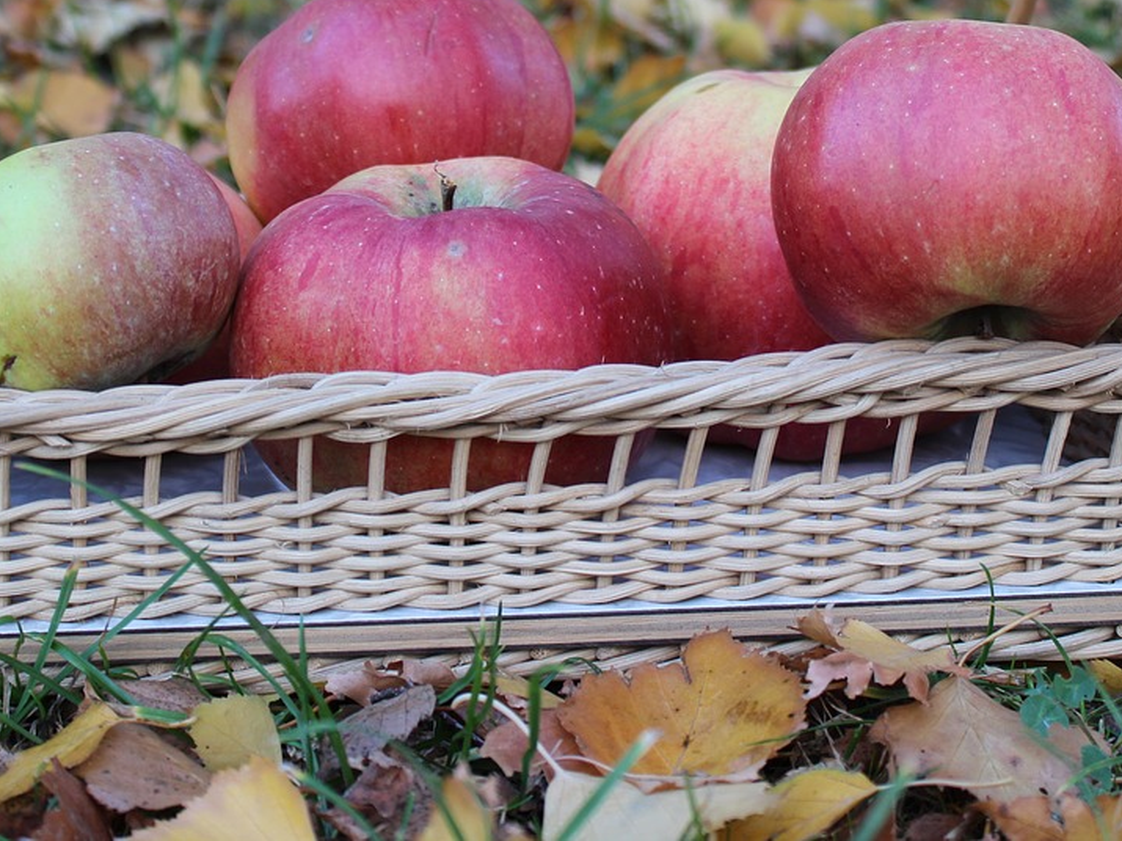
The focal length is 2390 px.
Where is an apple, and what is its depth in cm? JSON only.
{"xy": [449, 303], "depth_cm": 46.5}
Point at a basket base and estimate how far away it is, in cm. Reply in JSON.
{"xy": [564, 631], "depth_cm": 46.4}
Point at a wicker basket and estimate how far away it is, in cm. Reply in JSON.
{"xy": [517, 549], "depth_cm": 46.3}
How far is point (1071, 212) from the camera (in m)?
0.45
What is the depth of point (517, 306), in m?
0.47
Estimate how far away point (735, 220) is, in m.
0.51
